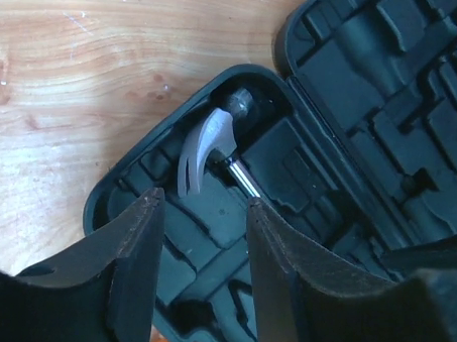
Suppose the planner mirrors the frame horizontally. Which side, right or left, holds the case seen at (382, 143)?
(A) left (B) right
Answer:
A
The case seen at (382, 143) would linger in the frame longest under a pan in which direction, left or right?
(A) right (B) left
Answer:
A
